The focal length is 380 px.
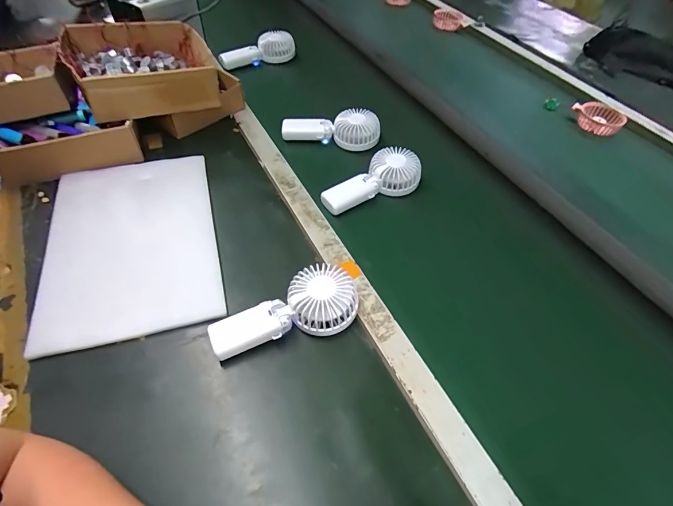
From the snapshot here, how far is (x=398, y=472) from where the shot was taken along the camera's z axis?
385 mm

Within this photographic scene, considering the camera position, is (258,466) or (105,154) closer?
(258,466)

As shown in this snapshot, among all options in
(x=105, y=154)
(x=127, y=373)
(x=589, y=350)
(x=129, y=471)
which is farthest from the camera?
(x=589, y=350)

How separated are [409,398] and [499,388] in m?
0.390

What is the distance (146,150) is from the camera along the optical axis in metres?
0.667

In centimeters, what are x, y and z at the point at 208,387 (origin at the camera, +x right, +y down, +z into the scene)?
(-14.3, 15.0, 42.3)

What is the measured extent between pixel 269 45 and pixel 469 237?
0.619 meters

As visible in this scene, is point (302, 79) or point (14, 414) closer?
point (14, 414)

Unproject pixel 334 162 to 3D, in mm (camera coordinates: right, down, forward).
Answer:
(-4, -183, 768)

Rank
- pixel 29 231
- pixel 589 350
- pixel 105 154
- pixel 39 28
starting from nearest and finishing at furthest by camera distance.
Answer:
pixel 29 231 < pixel 105 154 < pixel 589 350 < pixel 39 28

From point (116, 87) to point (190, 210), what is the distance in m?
0.210

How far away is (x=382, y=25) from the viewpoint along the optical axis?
4.002ft

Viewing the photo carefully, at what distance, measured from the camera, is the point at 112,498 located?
0.315 meters

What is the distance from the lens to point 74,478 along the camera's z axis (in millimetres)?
318

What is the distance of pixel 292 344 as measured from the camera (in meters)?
0.460

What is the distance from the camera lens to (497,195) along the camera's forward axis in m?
0.669

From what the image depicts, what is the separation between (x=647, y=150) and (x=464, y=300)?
18.76 inches

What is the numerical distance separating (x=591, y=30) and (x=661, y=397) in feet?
3.380

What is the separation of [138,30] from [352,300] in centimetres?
66.6

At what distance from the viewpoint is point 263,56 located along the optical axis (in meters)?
0.877

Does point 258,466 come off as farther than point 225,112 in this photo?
No

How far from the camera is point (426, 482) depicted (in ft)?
1.250

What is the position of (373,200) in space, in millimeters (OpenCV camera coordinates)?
(61, -87, 628)
